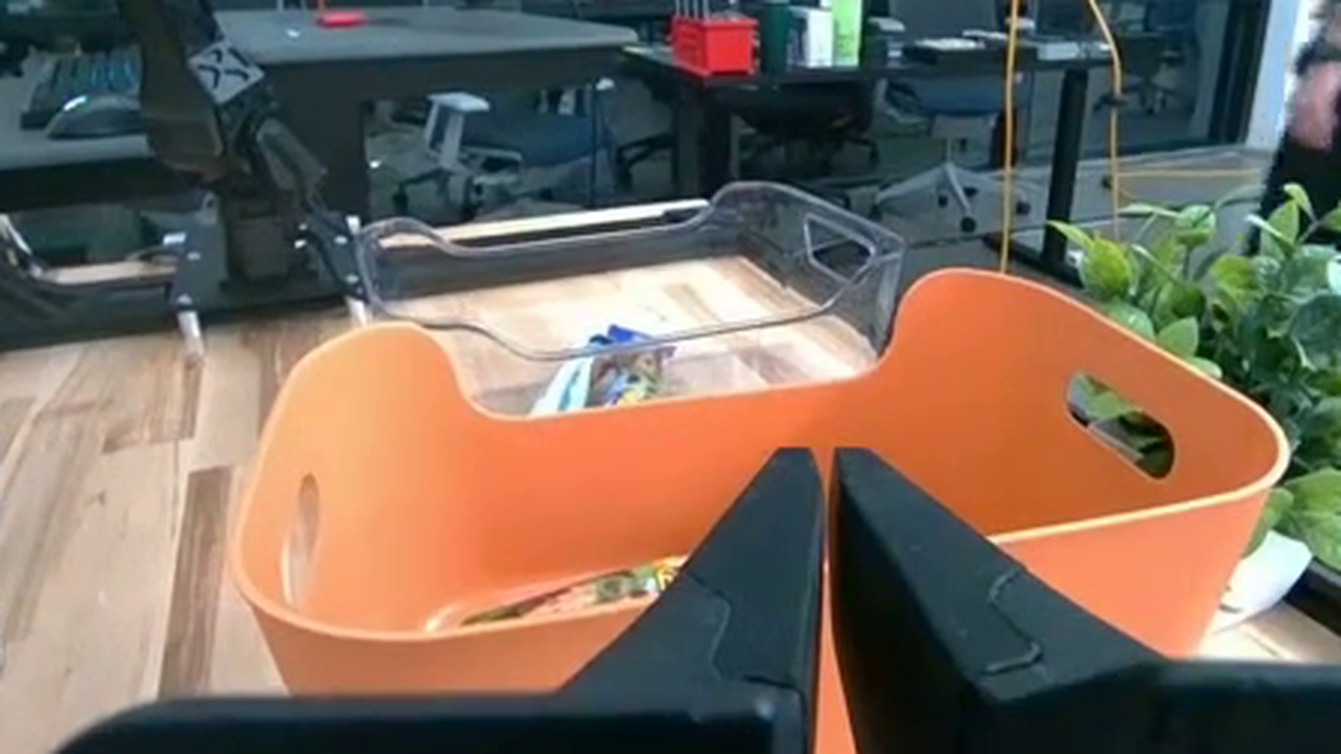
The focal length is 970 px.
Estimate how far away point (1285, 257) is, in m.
0.366
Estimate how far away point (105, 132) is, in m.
1.030
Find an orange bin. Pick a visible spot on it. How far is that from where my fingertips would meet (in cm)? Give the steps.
Where the fingertips would meet: pixel (825, 478), depth ≈ 10.9 cm
Orange bin: pixel (430, 505), depth ≈ 36.2 cm
Ahead = object depth - fingertip depth = 36.2 - 10.9 = 25.3 cm
Right of the fingertips ≈ -12.4 cm
Down from the fingertips ≈ 5.3 cm
Straight-line distance = √(ahead² + right² + down²) = √(25.3² + (-12.4)² + 5.3²) = 28.7 cm
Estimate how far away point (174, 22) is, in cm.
59.3
